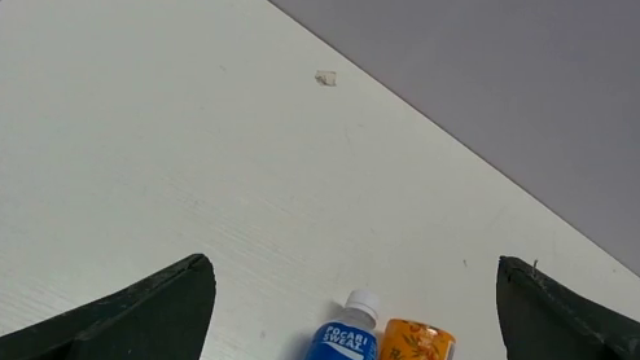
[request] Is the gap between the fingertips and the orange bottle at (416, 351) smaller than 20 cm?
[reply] no
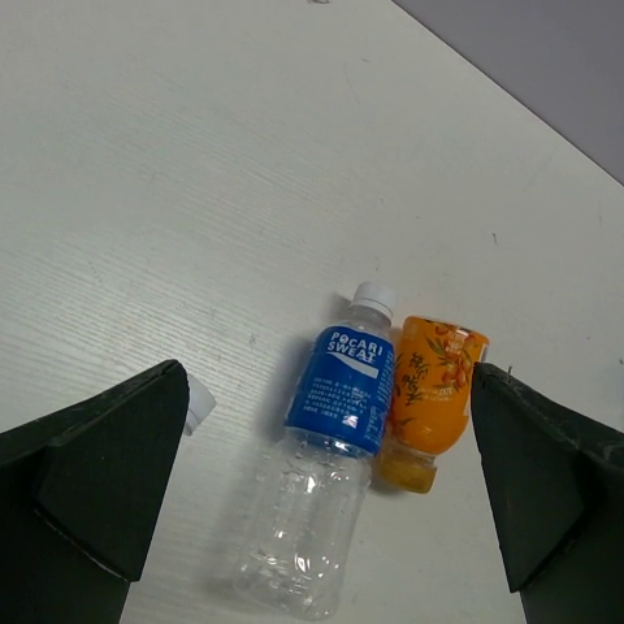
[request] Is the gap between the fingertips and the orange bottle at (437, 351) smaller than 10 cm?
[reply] no
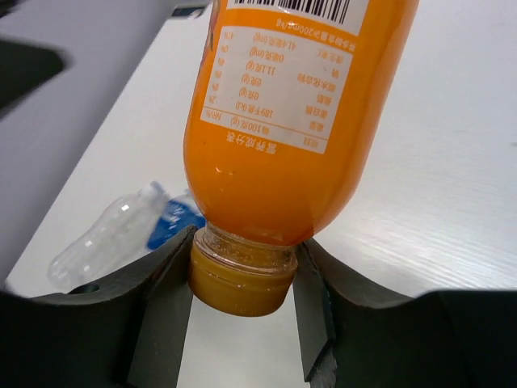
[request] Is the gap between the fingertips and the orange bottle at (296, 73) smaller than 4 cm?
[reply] no
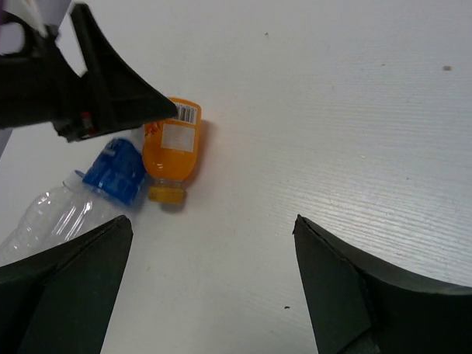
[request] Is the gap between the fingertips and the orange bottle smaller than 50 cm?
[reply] yes
